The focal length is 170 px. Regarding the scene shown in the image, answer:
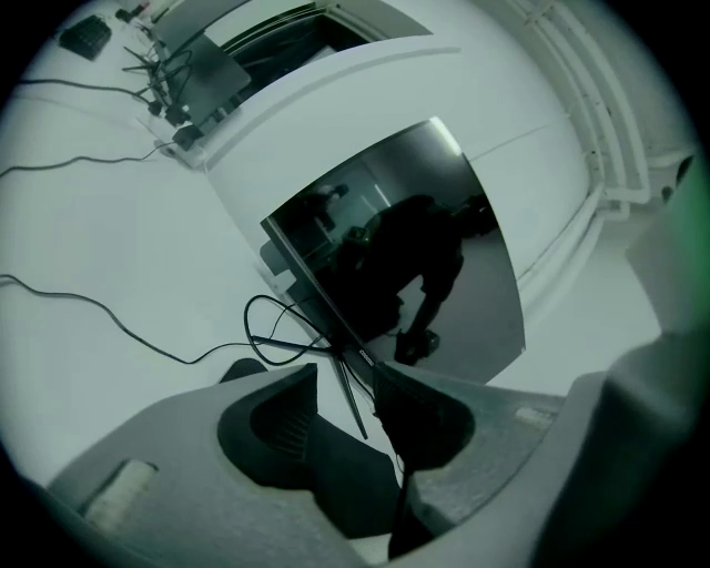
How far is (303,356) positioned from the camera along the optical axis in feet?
1.023

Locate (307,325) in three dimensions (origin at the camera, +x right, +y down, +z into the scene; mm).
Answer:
(-108, 104, 385)

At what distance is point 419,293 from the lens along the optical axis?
28.4 cm

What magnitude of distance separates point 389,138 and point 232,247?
0.363 m

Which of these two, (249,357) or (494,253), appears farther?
(494,253)

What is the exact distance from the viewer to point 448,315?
297 mm

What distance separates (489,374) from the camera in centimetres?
34.4

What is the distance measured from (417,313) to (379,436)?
35.2 centimetres

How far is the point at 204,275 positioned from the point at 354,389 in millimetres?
423

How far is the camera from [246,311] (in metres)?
0.252

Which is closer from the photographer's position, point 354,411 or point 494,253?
point 494,253

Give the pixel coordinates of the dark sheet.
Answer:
[344,483]

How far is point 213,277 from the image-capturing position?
22.2cm

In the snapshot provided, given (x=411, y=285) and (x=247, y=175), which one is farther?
(x=247, y=175)

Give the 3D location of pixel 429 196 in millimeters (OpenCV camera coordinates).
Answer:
(126, -141, 246)

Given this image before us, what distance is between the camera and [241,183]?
1.315ft

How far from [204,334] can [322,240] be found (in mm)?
212

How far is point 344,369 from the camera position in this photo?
392mm
